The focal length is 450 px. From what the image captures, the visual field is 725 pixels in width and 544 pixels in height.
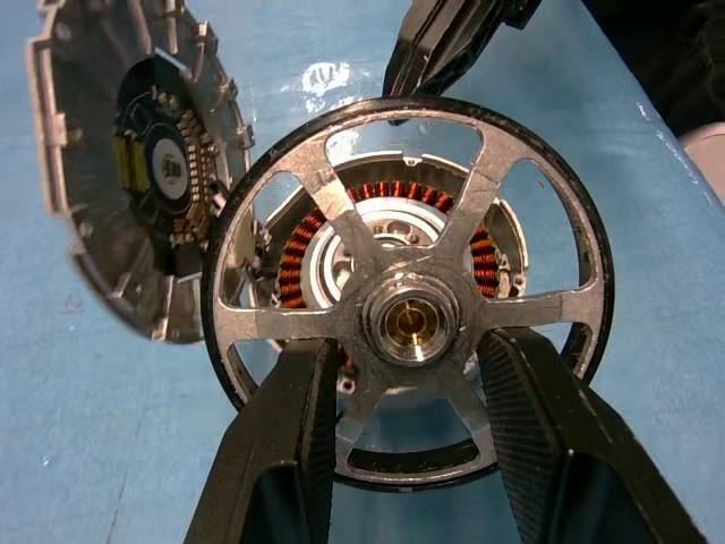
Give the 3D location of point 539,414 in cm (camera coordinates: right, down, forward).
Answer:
(2.7, 2.0, 6.7)

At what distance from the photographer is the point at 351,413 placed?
0.314 ft

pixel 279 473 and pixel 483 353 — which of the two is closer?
pixel 279 473

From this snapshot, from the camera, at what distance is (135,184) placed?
98mm

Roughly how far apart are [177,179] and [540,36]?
21.6 cm

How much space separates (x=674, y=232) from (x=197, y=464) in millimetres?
198

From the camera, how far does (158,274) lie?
0.321 feet

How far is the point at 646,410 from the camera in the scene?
0.466 ft

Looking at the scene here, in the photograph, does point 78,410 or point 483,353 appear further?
point 78,410

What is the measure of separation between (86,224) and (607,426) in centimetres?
9.3

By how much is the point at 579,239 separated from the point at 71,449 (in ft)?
0.607

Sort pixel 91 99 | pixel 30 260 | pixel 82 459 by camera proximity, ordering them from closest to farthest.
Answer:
pixel 91 99, pixel 82 459, pixel 30 260

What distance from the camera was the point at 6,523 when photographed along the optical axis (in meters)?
0.154

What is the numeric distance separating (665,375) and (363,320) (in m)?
0.118

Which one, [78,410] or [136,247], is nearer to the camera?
[136,247]

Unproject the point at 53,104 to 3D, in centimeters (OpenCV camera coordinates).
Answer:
(-5.4, -3.1, 7.5)

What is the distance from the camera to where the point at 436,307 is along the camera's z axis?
89mm

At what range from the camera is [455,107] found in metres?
0.084

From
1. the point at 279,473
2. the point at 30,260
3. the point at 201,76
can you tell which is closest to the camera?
the point at 279,473

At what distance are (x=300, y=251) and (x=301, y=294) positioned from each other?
14 mm

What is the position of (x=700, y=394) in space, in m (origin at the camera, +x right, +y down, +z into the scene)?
(0.110, 0.037, 0.143)

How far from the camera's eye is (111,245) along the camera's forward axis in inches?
3.37

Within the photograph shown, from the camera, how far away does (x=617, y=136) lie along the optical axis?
0.197 m
